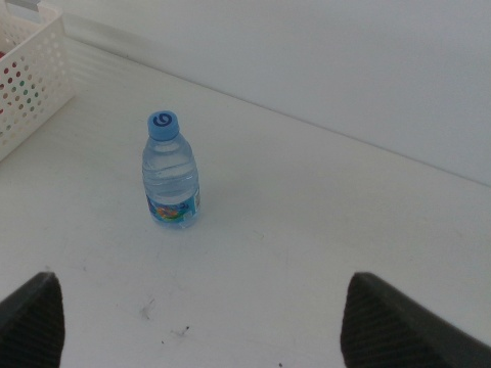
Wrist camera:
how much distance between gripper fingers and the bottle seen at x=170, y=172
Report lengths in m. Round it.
~0.39 m
